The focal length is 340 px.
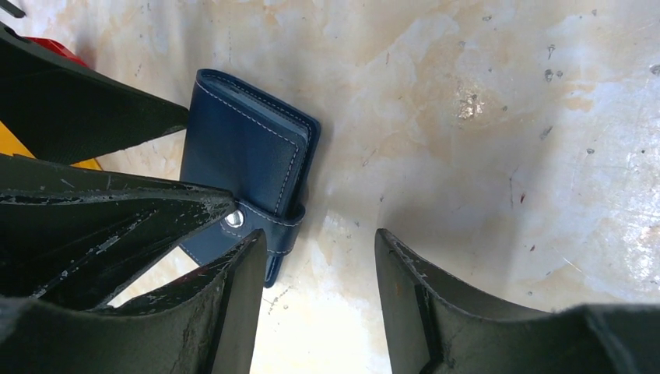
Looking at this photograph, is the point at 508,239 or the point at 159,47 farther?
the point at 159,47

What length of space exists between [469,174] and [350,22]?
7.6 centimetres

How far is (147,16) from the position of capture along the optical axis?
0.655 ft

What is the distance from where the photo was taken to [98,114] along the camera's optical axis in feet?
0.55

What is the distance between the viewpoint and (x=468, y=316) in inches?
2.25

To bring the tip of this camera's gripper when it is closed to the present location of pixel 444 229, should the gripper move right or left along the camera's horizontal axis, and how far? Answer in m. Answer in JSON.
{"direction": "right", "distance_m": 0.050}

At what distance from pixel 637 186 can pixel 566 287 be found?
0.132ft

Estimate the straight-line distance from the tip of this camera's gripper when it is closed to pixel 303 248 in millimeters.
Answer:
34

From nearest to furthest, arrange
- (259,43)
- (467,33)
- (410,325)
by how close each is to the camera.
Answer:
(410,325), (467,33), (259,43)

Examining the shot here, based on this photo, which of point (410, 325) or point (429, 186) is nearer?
point (410, 325)

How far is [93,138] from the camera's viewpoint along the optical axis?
0.567ft

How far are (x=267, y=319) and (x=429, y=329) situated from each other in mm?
162

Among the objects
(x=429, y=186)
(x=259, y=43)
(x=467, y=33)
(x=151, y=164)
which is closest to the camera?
(x=467, y=33)

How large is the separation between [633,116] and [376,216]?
9.3 cm

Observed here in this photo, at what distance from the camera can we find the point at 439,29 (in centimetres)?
11.8

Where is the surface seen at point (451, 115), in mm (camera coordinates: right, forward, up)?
(45, 123, 27)

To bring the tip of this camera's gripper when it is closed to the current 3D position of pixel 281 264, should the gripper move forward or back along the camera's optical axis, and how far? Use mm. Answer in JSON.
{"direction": "forward", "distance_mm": 34}

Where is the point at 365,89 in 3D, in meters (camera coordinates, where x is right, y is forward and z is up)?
(0.014, 0.138, 0.041)

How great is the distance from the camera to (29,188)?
93mm

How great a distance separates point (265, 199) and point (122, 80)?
0.16 meters

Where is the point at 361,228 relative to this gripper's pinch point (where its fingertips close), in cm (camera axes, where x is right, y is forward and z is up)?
(1.8, 0.8, 0.2)

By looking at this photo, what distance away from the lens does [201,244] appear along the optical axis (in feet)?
0.62

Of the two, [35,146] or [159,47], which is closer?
[35,146]

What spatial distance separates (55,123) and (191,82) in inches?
2.70

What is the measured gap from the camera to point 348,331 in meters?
0.18

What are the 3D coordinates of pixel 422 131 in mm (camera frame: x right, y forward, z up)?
(36, 130, 22)

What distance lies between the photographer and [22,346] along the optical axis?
0.108ft
